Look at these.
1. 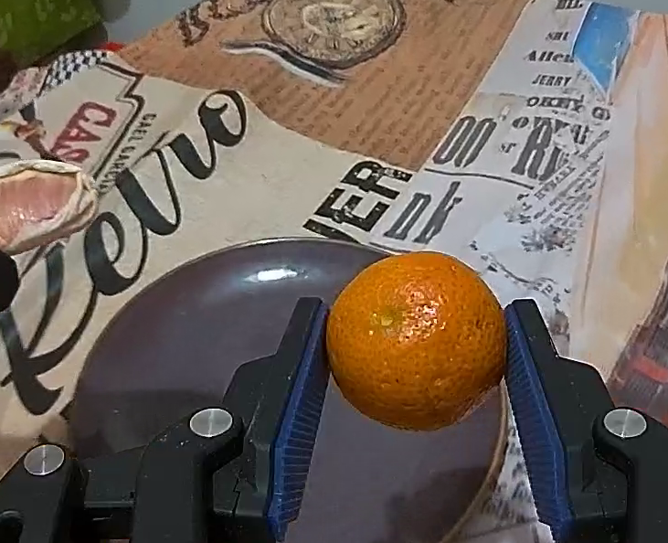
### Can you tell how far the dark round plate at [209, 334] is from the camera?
282 mm

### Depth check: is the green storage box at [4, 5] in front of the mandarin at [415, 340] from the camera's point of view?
no

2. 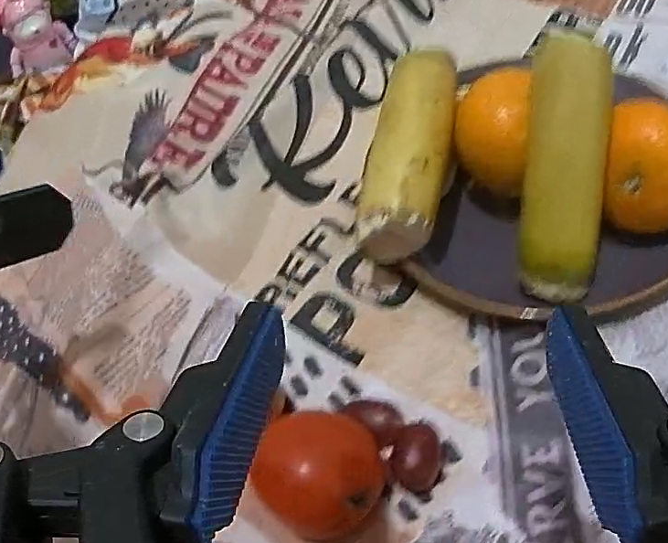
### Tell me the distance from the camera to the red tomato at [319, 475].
185 mm

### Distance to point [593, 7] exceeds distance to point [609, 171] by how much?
154 mm

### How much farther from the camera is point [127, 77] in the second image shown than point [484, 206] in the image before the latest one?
68 mm

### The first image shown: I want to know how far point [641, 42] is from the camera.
392 mm

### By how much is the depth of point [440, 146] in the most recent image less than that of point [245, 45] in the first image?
200 mm

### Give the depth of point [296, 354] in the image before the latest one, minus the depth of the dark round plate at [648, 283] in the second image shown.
-117 mm

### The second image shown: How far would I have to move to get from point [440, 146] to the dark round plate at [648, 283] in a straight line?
114 mm

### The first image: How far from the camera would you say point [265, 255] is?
305 mm

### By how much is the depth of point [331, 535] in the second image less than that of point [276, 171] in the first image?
190 mm

